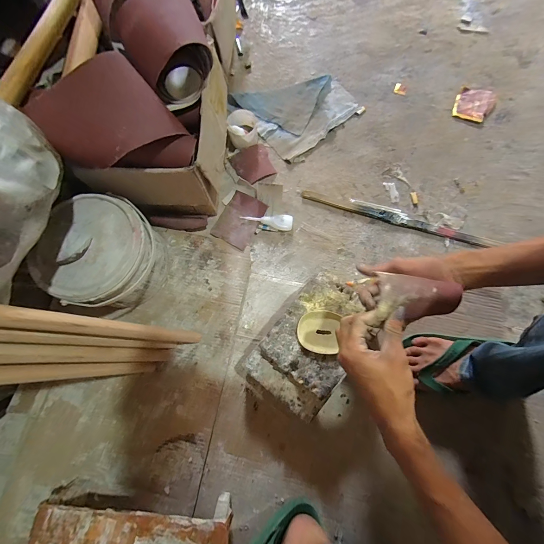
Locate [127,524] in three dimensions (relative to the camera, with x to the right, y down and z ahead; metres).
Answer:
(-0.200, 0.349, 0.363)

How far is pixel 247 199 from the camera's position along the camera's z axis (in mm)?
572

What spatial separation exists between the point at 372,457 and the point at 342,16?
3.417ft

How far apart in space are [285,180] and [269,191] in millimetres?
66

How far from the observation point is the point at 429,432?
18.56 inches

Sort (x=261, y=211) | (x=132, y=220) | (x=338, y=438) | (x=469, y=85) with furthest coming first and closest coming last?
(x=469, y=85)
(x=261, y=211)
(x=338, y=438)
(x=132, y=220)

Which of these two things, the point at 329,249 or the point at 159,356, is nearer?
the point at 159,356

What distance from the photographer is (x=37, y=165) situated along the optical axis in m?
0.306

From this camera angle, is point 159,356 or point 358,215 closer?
point 159,356

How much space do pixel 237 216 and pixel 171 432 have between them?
0.435 metres

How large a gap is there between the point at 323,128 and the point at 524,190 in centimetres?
46.8

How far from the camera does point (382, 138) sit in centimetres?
61.2

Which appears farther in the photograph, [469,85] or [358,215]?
[469,85]

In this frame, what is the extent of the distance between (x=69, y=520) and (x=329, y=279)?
1.718 ft

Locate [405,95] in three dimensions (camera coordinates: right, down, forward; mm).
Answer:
(326, -429, 639)

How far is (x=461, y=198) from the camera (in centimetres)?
57.4

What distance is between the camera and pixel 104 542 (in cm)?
36.1

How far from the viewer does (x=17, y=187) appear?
0.927ft

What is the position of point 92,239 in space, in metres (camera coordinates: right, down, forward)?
(-0.283, -0.052, 0.414)

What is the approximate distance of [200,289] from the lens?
1.744ft

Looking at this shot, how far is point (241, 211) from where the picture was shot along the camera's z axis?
1.870 ft

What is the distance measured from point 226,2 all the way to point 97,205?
0.471m

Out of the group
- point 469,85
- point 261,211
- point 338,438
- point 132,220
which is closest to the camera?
point 132,220
